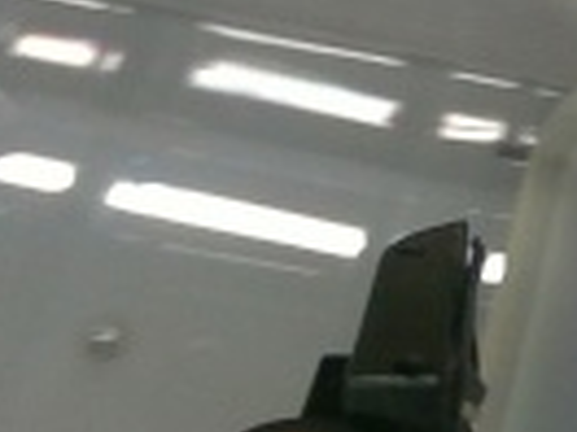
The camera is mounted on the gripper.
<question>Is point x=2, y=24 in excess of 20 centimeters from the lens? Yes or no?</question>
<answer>Yes.</answer>
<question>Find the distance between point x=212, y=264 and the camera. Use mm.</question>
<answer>215 millimeters.</answer>
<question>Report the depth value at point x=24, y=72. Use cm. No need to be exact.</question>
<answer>The camera is 24 centimeters from point x=24, y=72.</answer>
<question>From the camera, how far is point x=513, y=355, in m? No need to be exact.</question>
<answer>Somewhere near 0.19 meters.</answer>
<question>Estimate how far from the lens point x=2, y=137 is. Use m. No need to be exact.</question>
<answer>Roughly 0.24 meters.</answer>
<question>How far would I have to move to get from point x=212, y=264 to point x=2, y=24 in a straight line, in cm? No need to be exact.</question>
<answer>About 8 centimeters apart.</answer>
